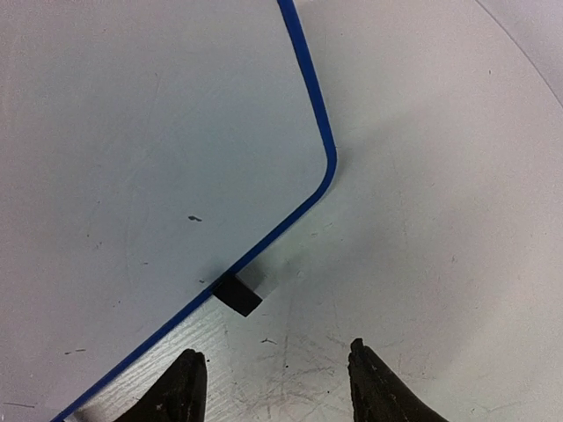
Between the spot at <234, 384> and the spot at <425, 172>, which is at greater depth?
The spot at <425, 172>

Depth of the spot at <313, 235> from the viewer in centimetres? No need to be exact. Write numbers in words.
Eighteen centimetres

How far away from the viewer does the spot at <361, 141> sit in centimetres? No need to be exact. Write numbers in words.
Nineteen centimetres

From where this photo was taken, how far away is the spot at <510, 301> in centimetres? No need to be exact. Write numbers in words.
Eighteen centimetres

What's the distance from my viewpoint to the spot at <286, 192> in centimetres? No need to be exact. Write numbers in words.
Seventeen centimetres

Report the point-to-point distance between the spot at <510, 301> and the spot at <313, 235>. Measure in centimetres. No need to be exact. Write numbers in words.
Seventeen centimetres

